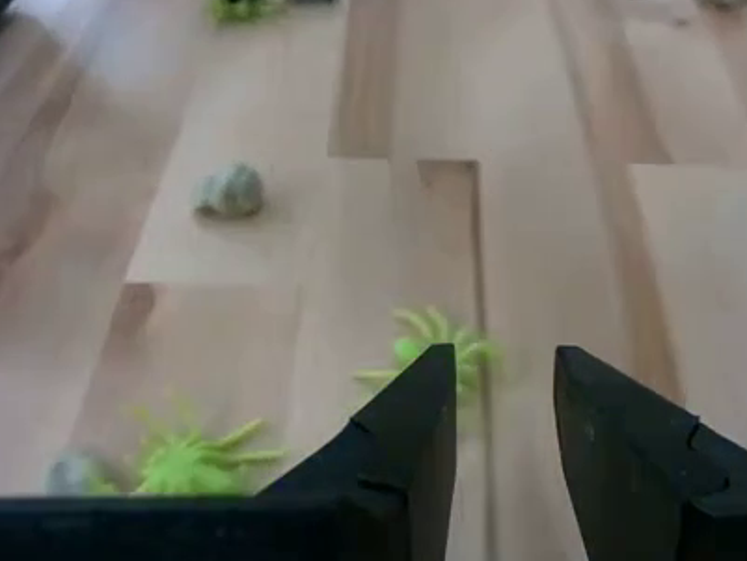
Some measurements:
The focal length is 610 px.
**Question:** L/R offset to the green spider at (189,465) from the tips, in centimeters? Answer in a sentence.
**Answer:** I'd say 6.1 centimetres left.

**Question:** The green spider at (189,465) — depth, in centimeters? Answer in a sentence.
**Answer:** That's 11.5 centimetres.

